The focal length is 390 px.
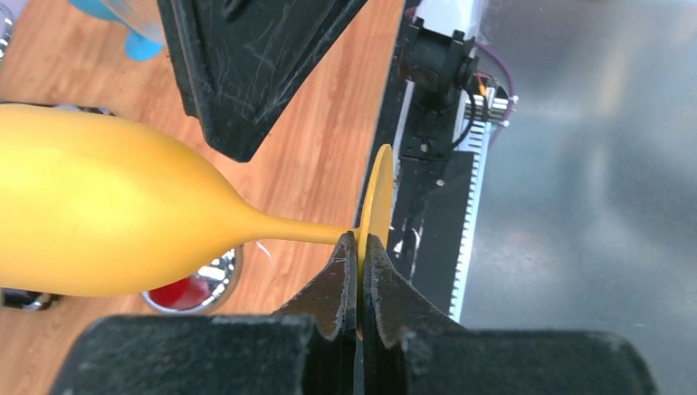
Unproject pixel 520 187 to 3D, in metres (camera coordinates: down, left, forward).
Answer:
(-0.014, -0.230, 0.511)

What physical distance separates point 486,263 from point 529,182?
0.12 m

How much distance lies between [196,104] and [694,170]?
621 millimetres

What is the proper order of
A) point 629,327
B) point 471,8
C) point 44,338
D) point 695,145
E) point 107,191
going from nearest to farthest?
1. point 107,191
2. point 471,8
3. point 629,327
4. point 695,145
5. point 44,338

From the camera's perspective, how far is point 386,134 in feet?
1.85

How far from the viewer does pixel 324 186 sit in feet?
1.82

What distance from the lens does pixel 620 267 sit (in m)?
0.46

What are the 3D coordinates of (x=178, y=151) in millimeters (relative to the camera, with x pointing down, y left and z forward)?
(-19, 69, 161)

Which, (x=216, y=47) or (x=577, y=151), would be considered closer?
(x=216, y=47)

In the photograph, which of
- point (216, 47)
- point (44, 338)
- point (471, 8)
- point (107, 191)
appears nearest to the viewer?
point (216, 47)

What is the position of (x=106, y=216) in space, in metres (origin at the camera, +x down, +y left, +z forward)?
(0.007, 0.085, 0.140)

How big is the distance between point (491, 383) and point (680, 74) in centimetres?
70.0

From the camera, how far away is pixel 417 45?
0.44m

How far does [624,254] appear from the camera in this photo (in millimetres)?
466

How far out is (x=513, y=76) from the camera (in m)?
0.56

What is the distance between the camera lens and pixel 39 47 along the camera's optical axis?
0.71 m

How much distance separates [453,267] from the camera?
492 millimetres

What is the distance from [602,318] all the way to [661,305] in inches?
2.77

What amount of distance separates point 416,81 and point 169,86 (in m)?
0.42

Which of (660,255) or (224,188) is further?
(660,255)

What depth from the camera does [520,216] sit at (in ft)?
1.64

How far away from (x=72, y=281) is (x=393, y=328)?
0.448ft

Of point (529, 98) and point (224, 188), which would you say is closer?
point (224, 188)
